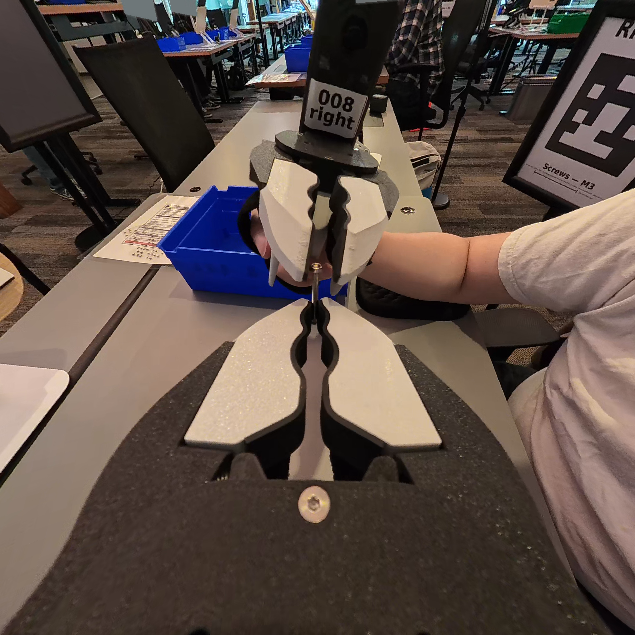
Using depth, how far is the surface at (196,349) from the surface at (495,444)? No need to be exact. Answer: It comes to 41 centimetres.
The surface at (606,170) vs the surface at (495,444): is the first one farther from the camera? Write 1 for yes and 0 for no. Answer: 1
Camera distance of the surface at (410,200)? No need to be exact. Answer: Close to 69 centimetres.
